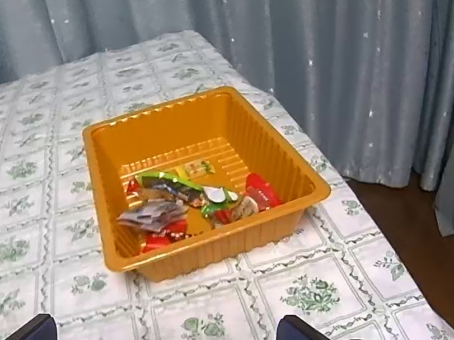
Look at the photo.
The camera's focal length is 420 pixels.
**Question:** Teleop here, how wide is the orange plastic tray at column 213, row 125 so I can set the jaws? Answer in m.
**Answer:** 0.213 metres.

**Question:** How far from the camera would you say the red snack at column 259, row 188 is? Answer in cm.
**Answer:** 40.3 centimetres.

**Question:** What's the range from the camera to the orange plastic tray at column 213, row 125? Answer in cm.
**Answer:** 56.7 centimetres.

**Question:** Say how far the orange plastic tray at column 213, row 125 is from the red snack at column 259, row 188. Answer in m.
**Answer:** 0.194 metres.

